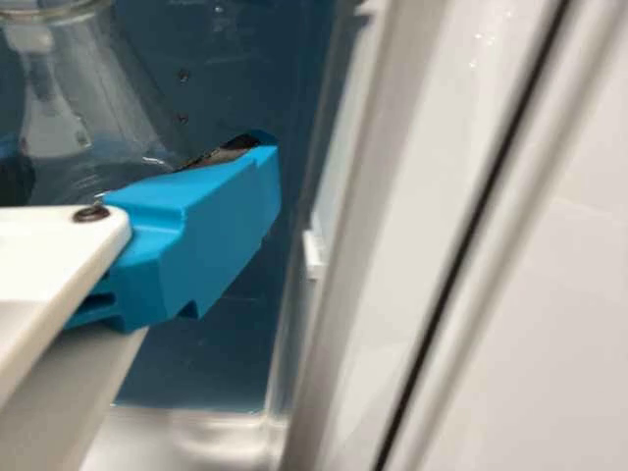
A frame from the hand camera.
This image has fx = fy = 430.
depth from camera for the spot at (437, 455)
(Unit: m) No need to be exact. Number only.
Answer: 0.13
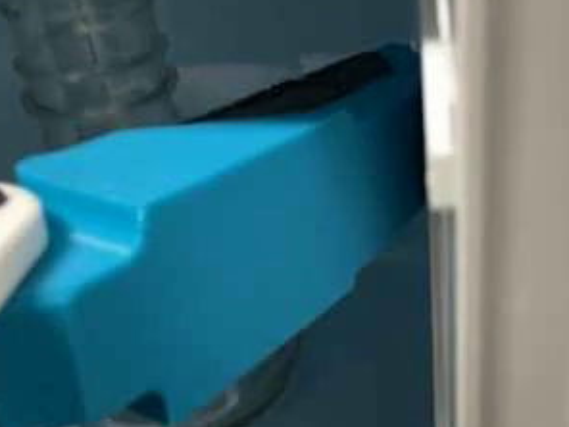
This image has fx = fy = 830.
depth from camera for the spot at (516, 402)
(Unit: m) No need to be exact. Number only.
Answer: 0.09
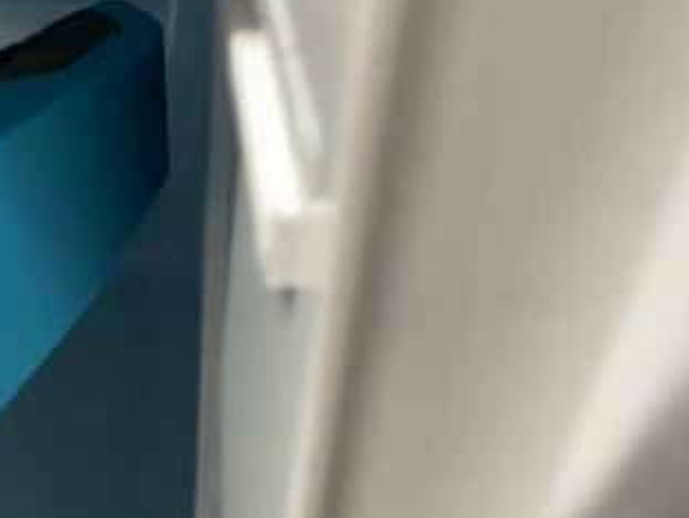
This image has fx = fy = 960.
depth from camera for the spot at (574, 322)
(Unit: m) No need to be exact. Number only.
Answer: 0.06
